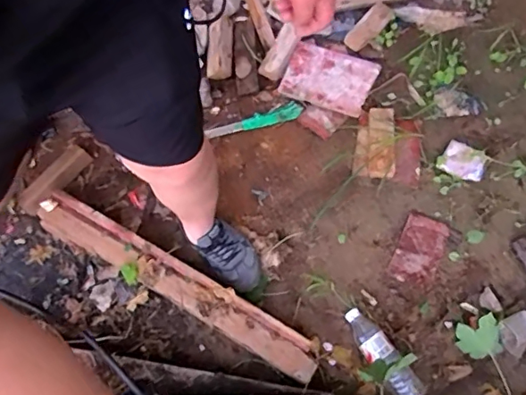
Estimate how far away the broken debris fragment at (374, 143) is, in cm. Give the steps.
Edge pixels: (376, 108), (373, 179)
Actual span ≈ 18.3 cm
Apparent span = √((376 − 373)² + (179 − 108)²) = 71 px
Focal length ≈ 500 px
Depth = focal length × actual span / apparent span = 500 × 18.3 / 71 = 128.9 cm
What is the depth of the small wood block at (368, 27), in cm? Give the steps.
Edge pixels: (387, 5), (349, 49)
Actual span ≈ 16.5 cm
Apparent span = √((387 − 349)² + (49 − 5)²) = 58 px
Depth = focal length × actual span / apparent span = 500 × 16.5 / 58 = 142.2 cm
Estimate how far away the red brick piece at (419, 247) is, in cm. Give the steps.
Edge pixels: (429, 217), (403, 282)
Actual span ≈ 16.6 cm
Apparent span = √((429 − 403)² + (282 − 217)²) = 70 px
Depth = focal length × actual span / apparent span = 500 × 16.6 / 70 = 118.6 cm
